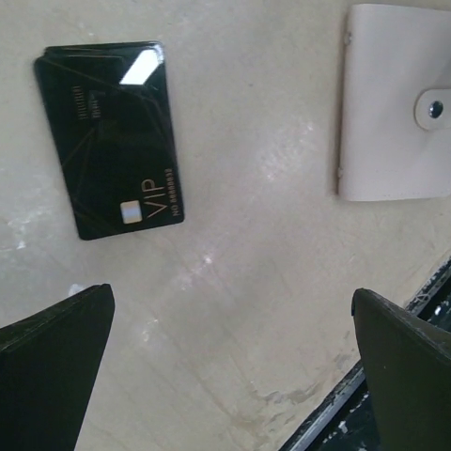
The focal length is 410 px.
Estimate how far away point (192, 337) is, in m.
0.247
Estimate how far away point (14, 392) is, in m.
0.085
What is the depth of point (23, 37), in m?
0.181
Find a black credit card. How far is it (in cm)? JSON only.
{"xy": [101, 80], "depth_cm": 18.5}
